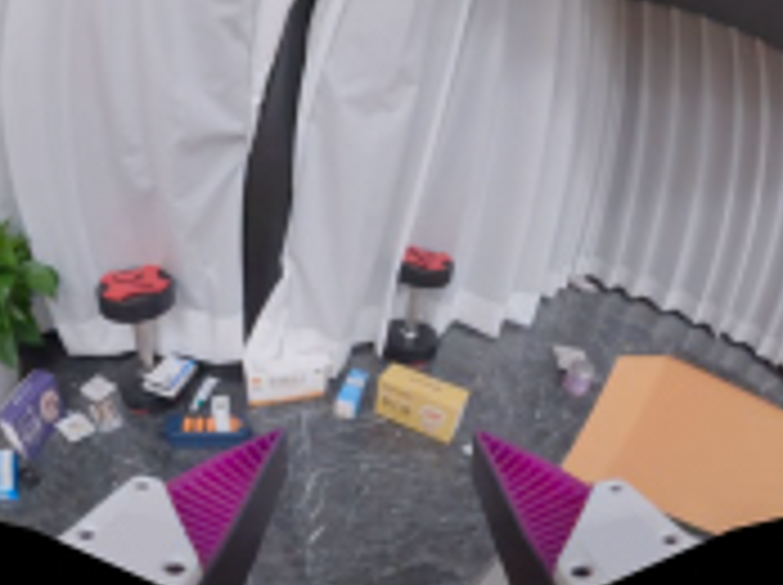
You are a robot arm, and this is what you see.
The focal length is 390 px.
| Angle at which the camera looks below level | 24° |
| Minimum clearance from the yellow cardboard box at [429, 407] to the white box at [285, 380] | 110 millimetres |
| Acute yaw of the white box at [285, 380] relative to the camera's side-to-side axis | 28° |
